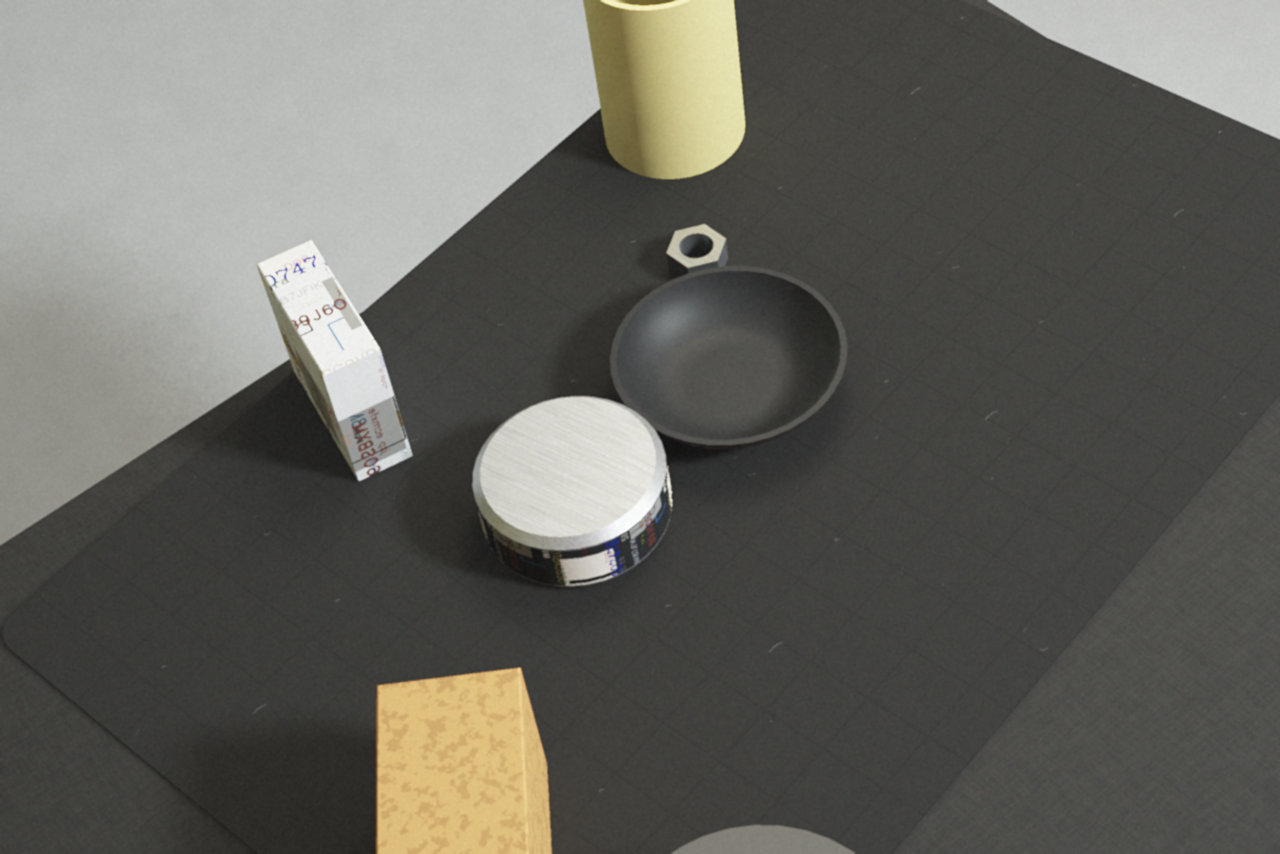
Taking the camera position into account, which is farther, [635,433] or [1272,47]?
[1272,47]

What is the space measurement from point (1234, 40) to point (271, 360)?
1008mm

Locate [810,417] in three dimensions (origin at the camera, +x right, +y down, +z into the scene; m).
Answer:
(0.076, -0.004, 0.950)

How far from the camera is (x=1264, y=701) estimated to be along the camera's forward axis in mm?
861

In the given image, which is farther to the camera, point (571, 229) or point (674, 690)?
point (571, 229)

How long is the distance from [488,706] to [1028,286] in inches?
14.14

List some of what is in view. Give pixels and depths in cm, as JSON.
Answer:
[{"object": "can", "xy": [573, 491], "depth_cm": 92.1}, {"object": "bowl", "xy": [729, 356], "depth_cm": 100.1}]

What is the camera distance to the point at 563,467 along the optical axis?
93.0 centimetres

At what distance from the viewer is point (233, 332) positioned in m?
2.047

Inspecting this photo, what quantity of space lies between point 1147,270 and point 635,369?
24.7 centimetres

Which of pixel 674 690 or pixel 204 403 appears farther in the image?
pixel 204 403

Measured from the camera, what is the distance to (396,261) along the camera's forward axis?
208.4 cm

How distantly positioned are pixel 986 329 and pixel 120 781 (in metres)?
0.438

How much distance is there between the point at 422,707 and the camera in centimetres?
81.4

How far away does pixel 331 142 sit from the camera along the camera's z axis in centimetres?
220.4

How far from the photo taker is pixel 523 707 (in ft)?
2.672

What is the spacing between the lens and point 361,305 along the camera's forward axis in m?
2.052

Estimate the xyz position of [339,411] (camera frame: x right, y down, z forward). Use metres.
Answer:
(-0.132, -0.007, 0.945)
